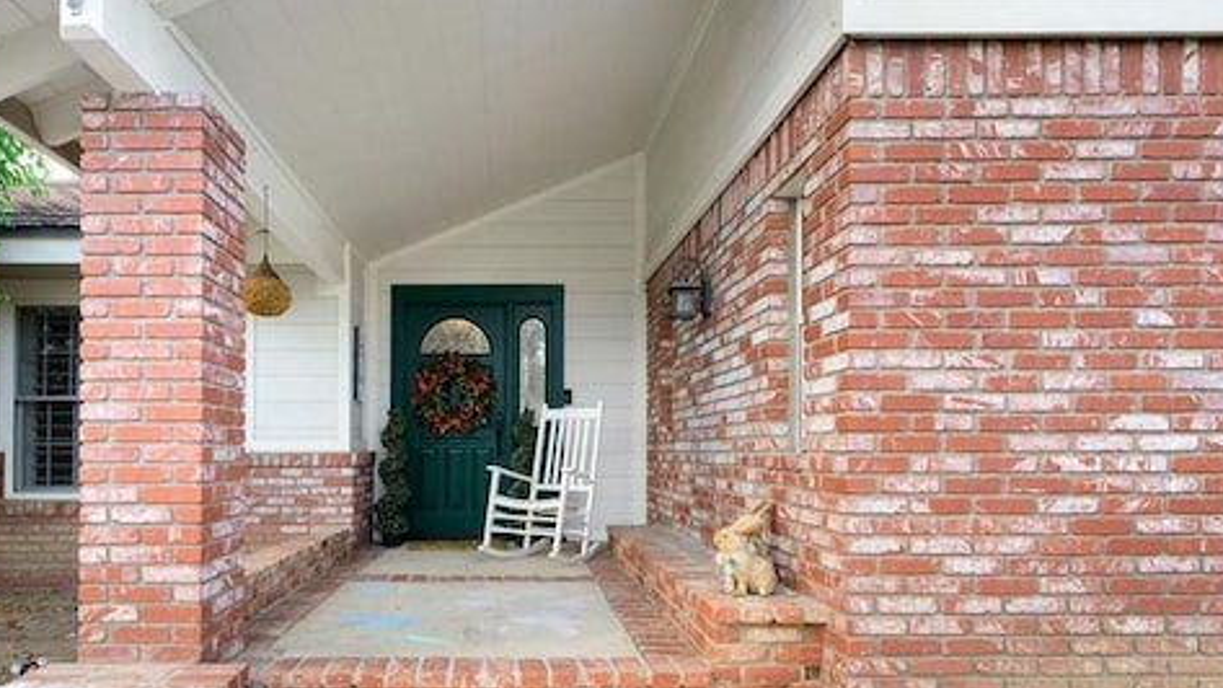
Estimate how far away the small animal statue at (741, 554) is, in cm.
289.3
